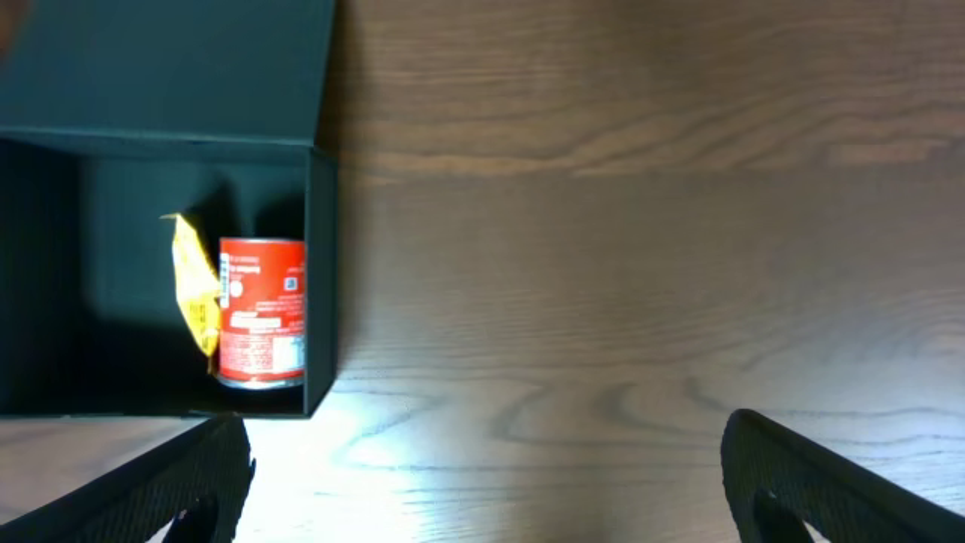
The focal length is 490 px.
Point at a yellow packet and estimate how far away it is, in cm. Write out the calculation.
Position in the image: (196, 276)
Endpoints: (185, 219), (210, 359)
Apparent size = √((210 - 185)² + (359 - 219)²) = 142 px
Physical size ≈ 9.9 cm
Depth = focal length × physical size / apparent size = 490 × 9.9 / 142 = 34.2 cm
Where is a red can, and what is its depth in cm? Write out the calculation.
Position in the image: (263, 263)
Endpoints: (260, 388), (262, 240)
Apparent size = √((262 - 260)² + (388 - 240)²) = 148 px
Physical size ≈ 10.0 cm
Depth = focal length × physical size / apparent size = 490 × 10.0 / 148 = 33.1 cm
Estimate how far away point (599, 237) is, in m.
0.414
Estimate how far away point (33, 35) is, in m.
0.313
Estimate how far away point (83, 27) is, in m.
0.320
